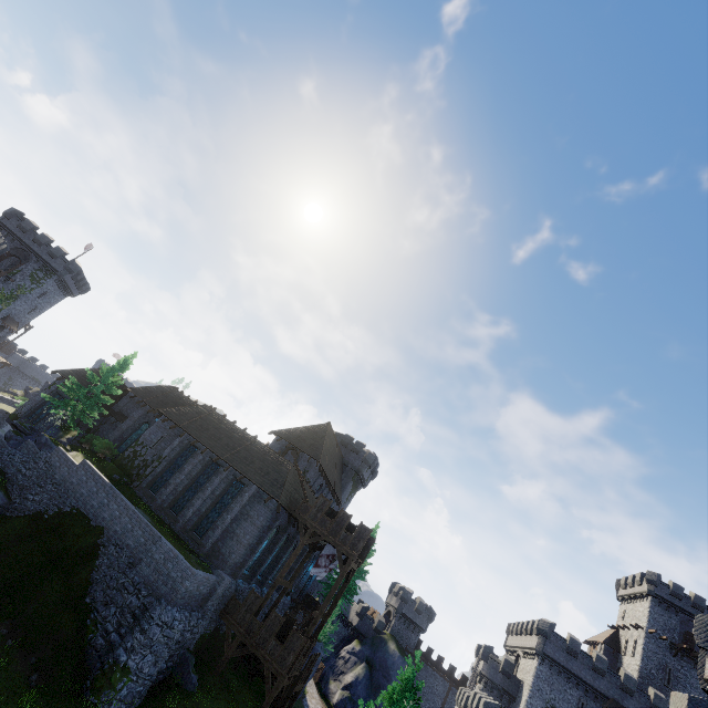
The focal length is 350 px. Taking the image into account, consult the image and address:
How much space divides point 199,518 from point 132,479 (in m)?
7.95

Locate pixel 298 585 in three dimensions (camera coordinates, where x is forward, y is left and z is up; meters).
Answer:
(40.00, 6.31, -26.19)

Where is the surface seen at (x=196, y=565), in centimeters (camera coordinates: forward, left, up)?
(2261, 1007, -1353)

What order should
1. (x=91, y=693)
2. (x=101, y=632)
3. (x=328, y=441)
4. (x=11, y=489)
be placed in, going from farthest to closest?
(x=328, y=441) → (x=11, y=489) → (x=101, y=632) → (x=91, y=693)

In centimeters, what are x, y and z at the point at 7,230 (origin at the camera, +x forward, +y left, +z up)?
(5162, 5058, 1799)

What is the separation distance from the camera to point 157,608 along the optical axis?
19.7 meters

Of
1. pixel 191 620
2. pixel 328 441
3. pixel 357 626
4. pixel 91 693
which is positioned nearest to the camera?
pixel 91 693

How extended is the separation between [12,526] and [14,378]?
253 feet

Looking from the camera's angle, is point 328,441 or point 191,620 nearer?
point 191,620

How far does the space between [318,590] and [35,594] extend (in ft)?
197

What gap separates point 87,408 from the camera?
101 ft

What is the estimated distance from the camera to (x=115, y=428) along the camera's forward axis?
37.5 m

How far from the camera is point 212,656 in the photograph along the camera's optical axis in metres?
24.7

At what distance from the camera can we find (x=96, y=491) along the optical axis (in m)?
25.1

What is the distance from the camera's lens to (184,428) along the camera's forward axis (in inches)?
1271

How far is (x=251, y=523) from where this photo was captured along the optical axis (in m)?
26.8

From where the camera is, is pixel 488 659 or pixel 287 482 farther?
pixel 488 659

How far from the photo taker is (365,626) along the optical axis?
57000 mm

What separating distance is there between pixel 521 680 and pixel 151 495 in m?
53.2

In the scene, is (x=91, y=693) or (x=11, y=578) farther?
(x=11, y=578)

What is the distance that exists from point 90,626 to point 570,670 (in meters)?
53.1

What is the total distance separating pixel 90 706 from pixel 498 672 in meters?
52.1

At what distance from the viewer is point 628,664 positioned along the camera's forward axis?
162 ft
